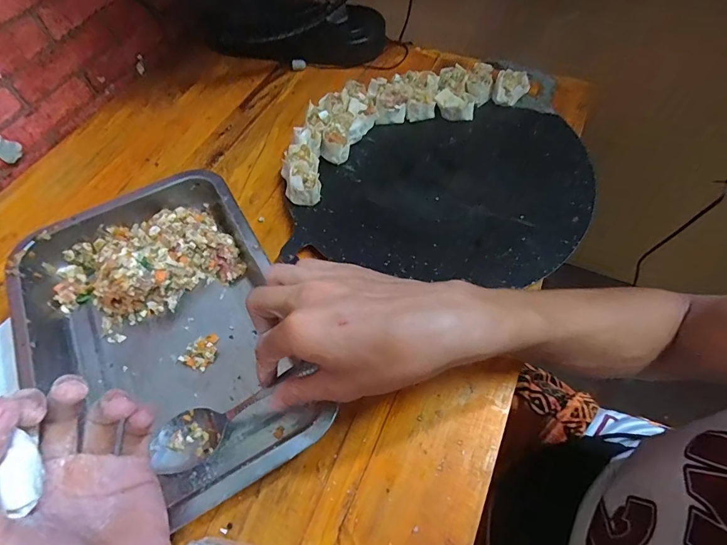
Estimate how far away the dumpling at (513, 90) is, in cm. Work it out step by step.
Edges: (493, 87), (530, 87)
Real size ≈ 4.6 cm
Size in the image = 530 - 493 = 37 px
Focal length ≈ 400 px
Depth = focal length × real size / size in the image = 400 × 4.6 / 37 = 49.7 cm
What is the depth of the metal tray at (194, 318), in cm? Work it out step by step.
Edges: (86, 210), (229, 498)
Real size ≈ 27.9 cm
Size in the image = √((229 - 86)² + (498 - 210)²) = 322 px
Depth = focal length × real size / size in the image = 400 × 27.9 / 322 = 34.7 cm
